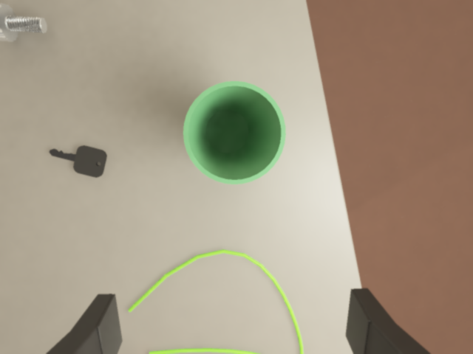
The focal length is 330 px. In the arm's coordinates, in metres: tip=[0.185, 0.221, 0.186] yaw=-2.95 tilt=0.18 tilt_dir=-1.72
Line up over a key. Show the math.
Key: pixel (85, 160)
Spot straight below the gripper: (218, 195)
Error right in the picture ≈ -0.123 m
Error up in the picture ≈ 0.038 m
Picture right, in the arm's axes = (cos(yaw), sin(yaw)) = (cos(-2.95), sin(-2.95)) = (-0.982, -0.190)
Picture up, in the arm's axes = (-sin(yaw), cos(yaw)) = (0.190, -0.982)
Move = error right * picture right + error up * picture up = -0.123 * (-0.982, -0.190) + 0.038 * (0.190, -0.982) = (0.128, -0.014) m
Target = tip + move = (0.185, 0.221) + (0.128, -0.014) = (0.313, 0.207) m
Distance to move = sqrt(0.128^2 + (-0.014)^2) = 0.129 m
Lined up before moving (within 0.02 m)? 0.129 >= 0.02, so no
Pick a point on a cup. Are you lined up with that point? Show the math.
Cup: pixel (234, 132)
Spot straight below the gripper: (218, 195)
Error right in the picture ≈ 0.016 m
Error up in the picture ≈ 0.061 m
Picture right, in the arm's axes = (cos(yaw), sin(yaw)) = (cos(-2.95), sin(-2.95)) = (-0.982, -0.190)
Picture up, in the arm's axes = (-sin(yaw), cos(yaw)) = (0.190, -0.982)
Move = error right * picture right + error up * picture up = 0.016 * (-0.982, -0.190) + 0.061 * (0.190, -0.982) = (-0.004, -0.063) m
Target = tip + move = (0.185, 0.221) + (-0.004, -0.063) = (0.181, 0.158) m
Distance to move = sqrt((-0.004)^2 + (-0.063)^2) = 0.063 m
Lined up (within 0.02 m)? 0.063 >= 0.02, so no
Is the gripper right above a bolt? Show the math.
Bolt: pixel (18, 23)
Spot straight below the gripper: (218, 195)
Error right in the picture ≈ -0.161 m
Error up in the picture ≈ 0.153 m
Picture right, in the arm's axes = (cos(yaw), sin(yaw)) = (cos(-2.95), sin(-2.95)) = (-0.982, -0.190)
Picture up, in the arm's axes = (-sin(yaw), cos(yaw)) = (0.190, -0.982)
Move = error right * picture right + error up * picture up = -0.161 * (-0.982, -0.190) + 0.153 * (0.190, -0.982) = (0.187, -0.120) m
Target = tip + move = (0.185, 0.221) + (0.187, -0.120) = (0.372, 0.101) m
Distance to move = sqrt(0.187^2 + (-0.120)^2) = 0.222 m
Lined up (within 0.02 m)? 0.222 >= 0.02, so no
